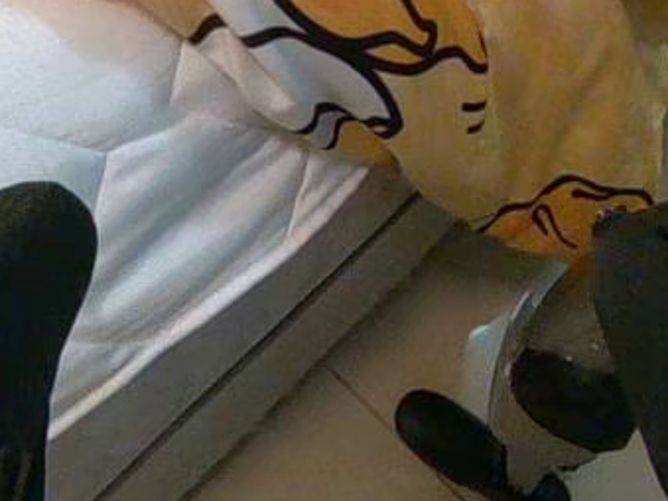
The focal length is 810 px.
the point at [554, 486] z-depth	0.84m
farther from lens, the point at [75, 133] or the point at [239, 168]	The point at [239, 168]
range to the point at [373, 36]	0.34m
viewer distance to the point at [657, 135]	0.56m
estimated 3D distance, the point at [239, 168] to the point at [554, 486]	0.60m
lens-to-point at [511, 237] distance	0.59m
